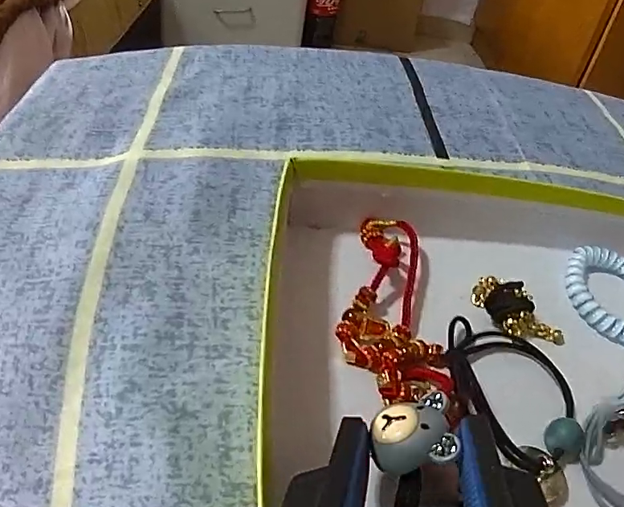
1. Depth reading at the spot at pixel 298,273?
About 18.5 cm
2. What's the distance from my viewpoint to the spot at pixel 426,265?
About 19.4 cm
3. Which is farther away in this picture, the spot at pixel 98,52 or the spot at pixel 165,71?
The spot at pixel 98,52
